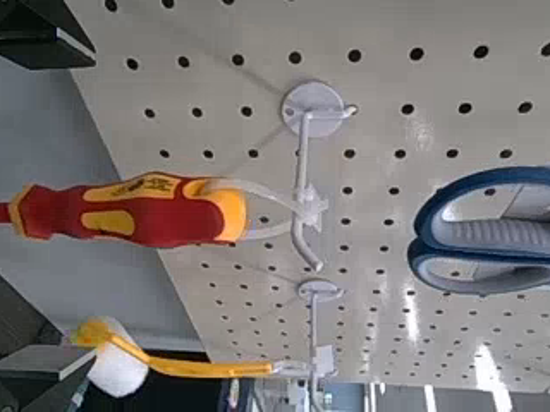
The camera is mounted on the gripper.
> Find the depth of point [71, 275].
43.3 centimetres
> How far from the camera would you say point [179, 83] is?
20.1 centimetres
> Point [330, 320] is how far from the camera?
35.6 centimetres
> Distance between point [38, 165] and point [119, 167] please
10.9 centimetres
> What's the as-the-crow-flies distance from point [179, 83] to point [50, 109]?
12.6 centimetres
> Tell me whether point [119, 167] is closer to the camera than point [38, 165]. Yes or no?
yes
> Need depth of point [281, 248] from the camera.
28.7 centimetres
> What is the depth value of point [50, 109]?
26.6 centimetres
